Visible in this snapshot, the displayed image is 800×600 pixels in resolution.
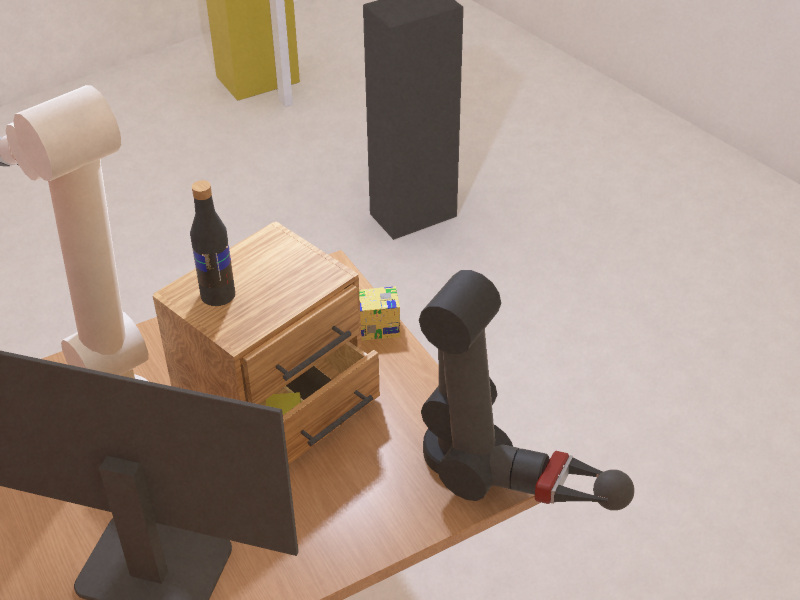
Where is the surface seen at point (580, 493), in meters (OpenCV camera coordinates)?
(0.293, 0.314, 1.835)

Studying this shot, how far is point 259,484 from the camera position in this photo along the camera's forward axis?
160.9 centimetres

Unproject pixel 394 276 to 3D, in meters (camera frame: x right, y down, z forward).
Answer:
(-0.018, -0.076, 3.659)

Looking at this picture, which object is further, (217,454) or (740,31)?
(740,31)

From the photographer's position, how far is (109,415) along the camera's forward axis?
1600 millimetres

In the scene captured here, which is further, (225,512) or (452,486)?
(452,486)

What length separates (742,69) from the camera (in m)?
3.998

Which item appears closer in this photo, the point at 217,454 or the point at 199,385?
the point at 217,454

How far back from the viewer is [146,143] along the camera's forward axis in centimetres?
423.8

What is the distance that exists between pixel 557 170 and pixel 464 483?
7.746 ft

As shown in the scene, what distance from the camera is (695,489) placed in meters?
3.006

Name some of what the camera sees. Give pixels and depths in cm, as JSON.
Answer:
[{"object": "monitor", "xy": [147, 473], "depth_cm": 166.9}, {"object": "ball", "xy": [614, 489], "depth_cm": 182.4}]

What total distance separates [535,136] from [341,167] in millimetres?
746

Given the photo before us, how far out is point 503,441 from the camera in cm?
192.4

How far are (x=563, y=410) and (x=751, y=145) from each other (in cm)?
149.1

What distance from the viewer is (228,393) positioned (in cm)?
192.6

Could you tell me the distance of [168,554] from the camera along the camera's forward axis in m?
1.859

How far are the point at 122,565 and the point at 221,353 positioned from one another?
37.9 centimetres
